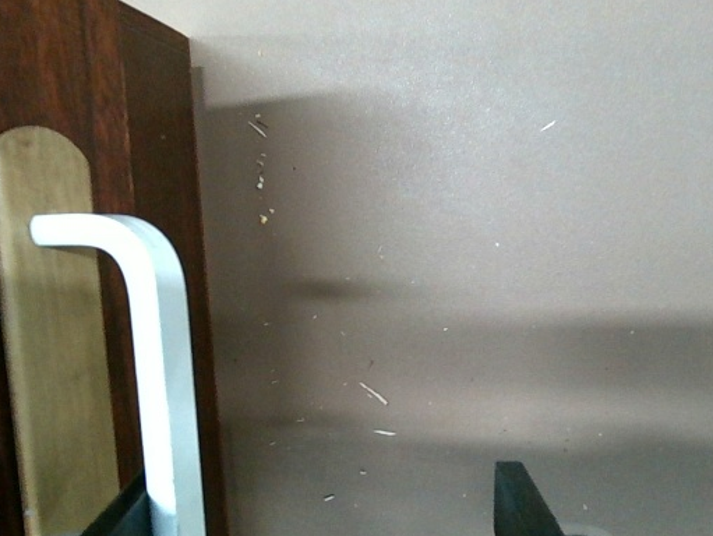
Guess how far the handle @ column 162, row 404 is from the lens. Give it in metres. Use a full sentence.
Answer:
The handle @ column 162, row 404 sits 0.123 metres from the camera.
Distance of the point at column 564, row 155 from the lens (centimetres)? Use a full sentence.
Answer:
Along the camera's viewing axis, the point at column 564, row 155 is 23.3 centimetres out.
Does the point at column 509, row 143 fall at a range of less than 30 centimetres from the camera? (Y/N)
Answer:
Y
